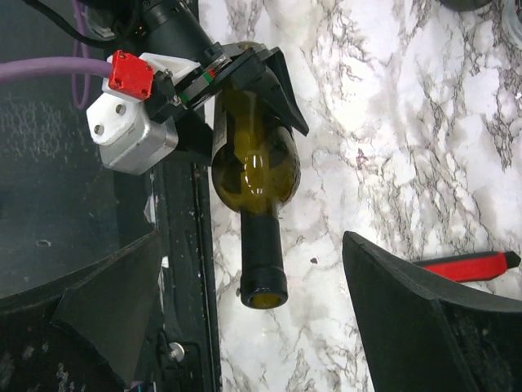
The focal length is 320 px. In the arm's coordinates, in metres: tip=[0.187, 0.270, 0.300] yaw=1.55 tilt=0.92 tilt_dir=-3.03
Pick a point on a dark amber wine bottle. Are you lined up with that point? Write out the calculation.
Dark amber wine bottle: at (256, 169)
Going straight down, the gripper lands at: (272, 230)
Gap right in the image ≈ -0.013 m
Gap up in the image ≈ 0.044 m
Image right, in the arm's axes = (cos(yaw), sin(yaw)) = (cos(1.55), sin(1.55)) = (0.021, 1.000)
Image up, in the arm's axes = (-sin(yaw), cos(yaw)) = (-1.000, 0.021)
Move = gap right × image right + gap up × image up = -0.013 × (0.021, 1.000) + 0.044 × (-1.000, 0.021) = (-0.044, -0.012) m
Goal = tip + move = (0.187, 0.270) + (-0.044, -0.012) = (0.143, 0.258) m
Length of the move = √((-0.044)² + (-0.012)²) = 0.046 m
Lined up (within 0.02 m)? 0.046 ≥ 0.02, so no
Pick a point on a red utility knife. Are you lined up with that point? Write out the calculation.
Red utility knife: at (484, 265)
Going straight down, the gripper lands at: (272, 230)
Gap right in the image ≈ 0.223 m
Gap up in the image ≈ -0.055 m
Image right, in the arm's axes = (cos(yaw), sin(yaw)) = (cos(1.55), sin(1.55)) = (0.021, 1.000)
Image up, in the arm's axes = (-sin(yaw), cos(yaw)) = (-1.000, 0.021)
Move = gap right × image right + gap up × image up = 0.223 × (0.021, 1.000) + (-0.055) × (-1.000, 0.021) = (0.060, 0.222) m
Goal = tip + move = (0.187, 0.270) + (0.060, 0.222) = (0.247, 0.492) m
Length of the move = √(0.060² + 0.222²) = 0.230 m
Lined up (within 0.02 m)? 0.230 ≥ 0.02, so no
